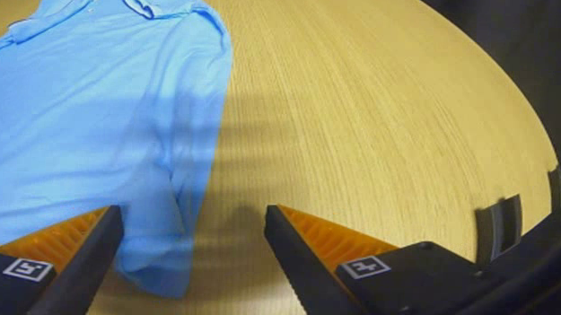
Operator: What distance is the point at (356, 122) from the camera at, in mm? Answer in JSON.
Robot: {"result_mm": 241}
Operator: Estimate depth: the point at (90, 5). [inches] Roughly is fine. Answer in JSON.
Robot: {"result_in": 12}
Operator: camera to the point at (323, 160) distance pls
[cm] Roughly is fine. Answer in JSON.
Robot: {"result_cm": 21}
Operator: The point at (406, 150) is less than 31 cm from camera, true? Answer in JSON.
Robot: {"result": true}
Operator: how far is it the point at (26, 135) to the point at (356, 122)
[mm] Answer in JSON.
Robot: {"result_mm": 307}
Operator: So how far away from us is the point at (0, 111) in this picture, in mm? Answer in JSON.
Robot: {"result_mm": 164}
